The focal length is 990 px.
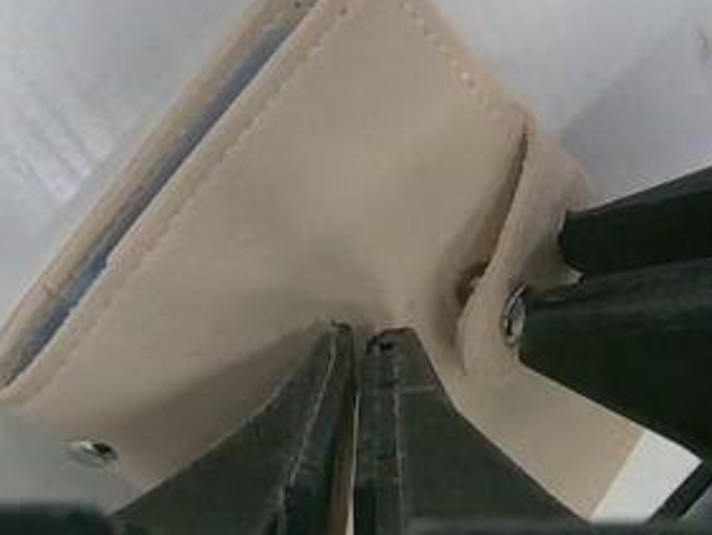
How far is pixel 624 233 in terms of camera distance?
0.15 meters

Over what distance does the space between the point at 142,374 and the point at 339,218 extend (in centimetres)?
3.6

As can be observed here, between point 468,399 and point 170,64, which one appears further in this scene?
point 468,399

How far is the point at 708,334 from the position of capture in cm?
12.3

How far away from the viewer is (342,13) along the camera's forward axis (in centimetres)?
14.0

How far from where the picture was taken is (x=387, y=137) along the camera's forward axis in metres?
0.15

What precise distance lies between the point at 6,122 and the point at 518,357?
0.09 meters

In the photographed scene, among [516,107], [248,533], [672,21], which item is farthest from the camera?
[672,21]

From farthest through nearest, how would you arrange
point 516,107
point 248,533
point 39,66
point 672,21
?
1. point 672,21
2. point 516,107
3. point 39,66
4. point 248,533

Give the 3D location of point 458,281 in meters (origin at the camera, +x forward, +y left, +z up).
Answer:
(0.160, -0.017, -0.002)

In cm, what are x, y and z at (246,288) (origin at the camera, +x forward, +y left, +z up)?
(14.1, 1.5, -0.3)

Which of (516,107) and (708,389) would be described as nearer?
(708,389)

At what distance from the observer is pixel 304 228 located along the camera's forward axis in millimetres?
143

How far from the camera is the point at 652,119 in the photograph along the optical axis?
0.19 metres

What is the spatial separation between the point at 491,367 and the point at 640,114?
0.205 feet

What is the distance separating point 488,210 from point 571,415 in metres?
0.04

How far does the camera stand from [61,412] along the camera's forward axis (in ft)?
0.43

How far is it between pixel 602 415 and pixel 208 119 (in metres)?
0.09

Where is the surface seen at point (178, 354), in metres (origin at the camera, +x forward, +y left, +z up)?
(0.137, 0.024, -0.012)

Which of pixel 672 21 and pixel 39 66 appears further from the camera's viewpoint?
pixel 672 21

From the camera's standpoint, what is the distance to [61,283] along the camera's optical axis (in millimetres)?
138

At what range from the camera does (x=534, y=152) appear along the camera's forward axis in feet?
0.52

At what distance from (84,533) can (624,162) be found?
6.50 inches
